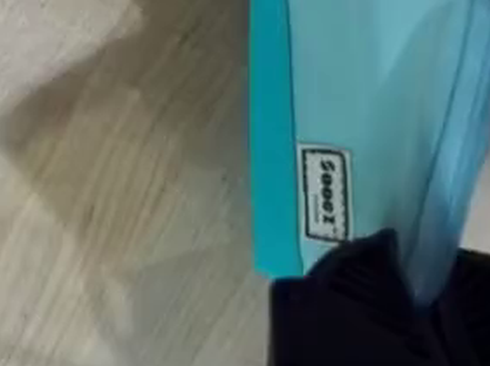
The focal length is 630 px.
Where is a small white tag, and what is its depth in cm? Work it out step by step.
Location: (325, 161)
Opposite edges: (323, 146), (326, 240)
Size in the image = sqrt((326 - 323)**2 + (240 - 146)**2) = 94 px
True size ~ 3.2 cm
Distance = focal length * true size / size in the image = 630 * 3.2 / 94 = 21.4 cm
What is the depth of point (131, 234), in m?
0.25
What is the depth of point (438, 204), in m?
0.17
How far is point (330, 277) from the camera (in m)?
0.16
